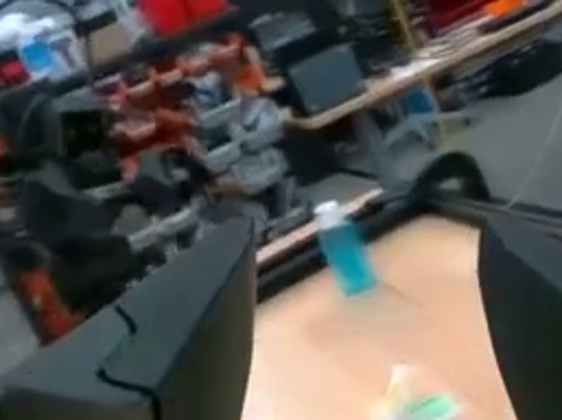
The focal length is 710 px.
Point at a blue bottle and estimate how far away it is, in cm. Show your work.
Position in the image: (342, 241)
Opposite edges: (324, 205), (362, 291)
Apparent span = √((362 - 324)² + (291 - 205)²) = 94 px
Real span ≈ 9.2 cm
Depth = focal length × real span / apparent span = 710 × 9.2 / 94 = 69.5 cm
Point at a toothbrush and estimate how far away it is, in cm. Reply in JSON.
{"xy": [429, 414], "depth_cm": 43.3}
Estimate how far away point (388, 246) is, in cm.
77.0
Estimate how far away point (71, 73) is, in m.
2.318
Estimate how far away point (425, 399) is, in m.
0.441
